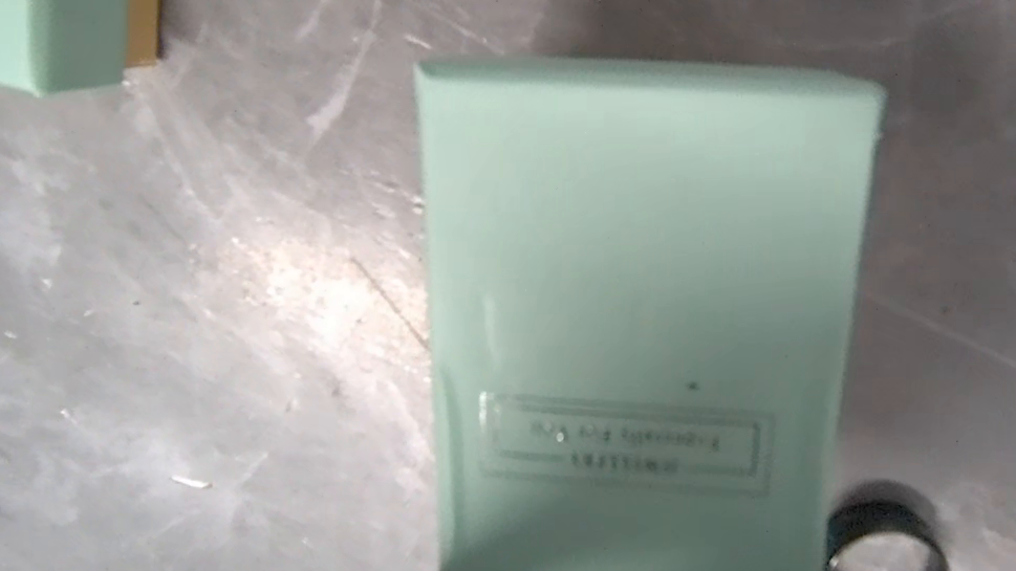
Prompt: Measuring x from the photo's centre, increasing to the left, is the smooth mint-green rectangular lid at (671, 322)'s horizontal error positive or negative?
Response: negative

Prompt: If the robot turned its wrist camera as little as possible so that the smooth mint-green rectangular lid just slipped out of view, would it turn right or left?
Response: left

